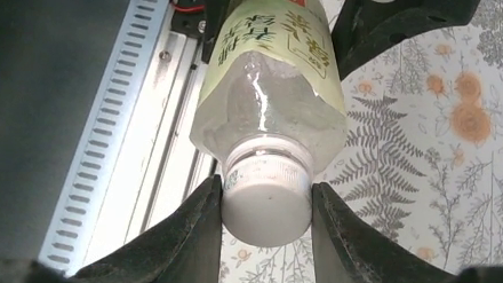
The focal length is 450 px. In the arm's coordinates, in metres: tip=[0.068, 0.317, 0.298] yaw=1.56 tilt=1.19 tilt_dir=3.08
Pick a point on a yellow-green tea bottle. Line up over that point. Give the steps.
Yellow-green tea bottle: pixel (269, 49)
Where the gripper would land: (267, 191)
Gap right in the image ~ 0.000 m
Gap up in the image ~ 0.055 m
Image right, in the arm's axes = (cos(yaw), sin(yaw)) = (cos(1.56), sin(1.56)) = (0.011, 1.000)
Image up, in the arm's axes = (-sin(yaw), cos(yaw)) = (-1.000, 0.011)
Move = gap right * image right + gap up * image up = 0.000 * (0.011, 1.000) + 0.055 * (-1.000, 0.011) = (-0.055, 0.001) m
New position = tip + move = (0.068, 0.317) + (-0.055, 0.001) = (0.013, 0.318) m
Distance to move = sqrt((-0.055)**2 + 0.001**2) = 0.055 m
Already lined up (within 0.02 m)? 0.055 >= 0.02, so no
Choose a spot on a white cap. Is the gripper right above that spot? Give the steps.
White cap: pixel (266, 187)
Where the gripper would land: (267, 191)
Gap right in the image ~ -0.002 m
Gap up in the image ~ -0.002 m
Image right, in the arm's axes = (cos(yaw), sin(yaw)) = (cos(1.56), sin(1.56)) = (0.011, 1.000)
Image up, in the arm's axes = (-sin(yaw), cos(yaw)) = (-1.000, 0.011)
Move = gap right * image right + gap up * image up = -0.002 * (0.011, 1.000) + (-0.002) * (-1.000, 0.011) = (0.002, -0.002) m
New position = tip + move = (0.068, 0.317) + (0.002, -0.002) = (0.070, 0.315) m
Distance to move = sqrt(0.002**2 + (-0.002)**2) = 0.003 m
Lined up (within 0.02 m)? 0.003 < 0.02, so yes
